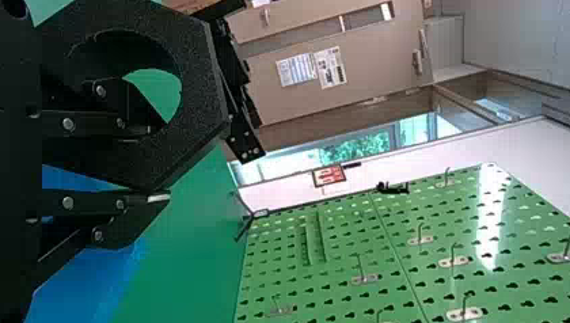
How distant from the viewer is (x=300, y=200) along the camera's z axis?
150.2 cm

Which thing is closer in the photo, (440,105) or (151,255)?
(151,255)

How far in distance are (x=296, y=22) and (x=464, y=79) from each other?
1419mm

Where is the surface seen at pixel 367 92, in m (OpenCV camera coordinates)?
(0.716, -0.597, 2.548)

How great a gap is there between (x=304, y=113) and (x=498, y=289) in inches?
82.85

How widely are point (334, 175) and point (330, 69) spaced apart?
4.083ft

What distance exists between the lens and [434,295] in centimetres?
72.8

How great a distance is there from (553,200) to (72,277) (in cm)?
136.9

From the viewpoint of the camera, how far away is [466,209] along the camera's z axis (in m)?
0.952

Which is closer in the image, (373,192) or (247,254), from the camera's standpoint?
(247,254)

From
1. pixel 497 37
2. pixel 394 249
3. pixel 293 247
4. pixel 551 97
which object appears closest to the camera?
pixel 394 249

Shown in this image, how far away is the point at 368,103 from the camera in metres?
2.604

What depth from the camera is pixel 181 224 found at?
69.1 centimetres

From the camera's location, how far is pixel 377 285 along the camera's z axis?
31.39 inches

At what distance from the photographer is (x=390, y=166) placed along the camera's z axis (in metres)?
1.513

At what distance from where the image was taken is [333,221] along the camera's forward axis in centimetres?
108.3

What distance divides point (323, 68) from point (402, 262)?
196.5 cm

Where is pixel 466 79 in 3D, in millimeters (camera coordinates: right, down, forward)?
(1437, -652, 2295)

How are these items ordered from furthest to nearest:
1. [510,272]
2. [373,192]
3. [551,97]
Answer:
[551,97]
[373,192]
[510,272]

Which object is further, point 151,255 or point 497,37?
point 497,37

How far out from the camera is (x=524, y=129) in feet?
4.844

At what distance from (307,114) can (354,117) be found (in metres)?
0.434

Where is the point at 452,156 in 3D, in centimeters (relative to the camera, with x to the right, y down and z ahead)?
(83.0, -2.3, 143.4)
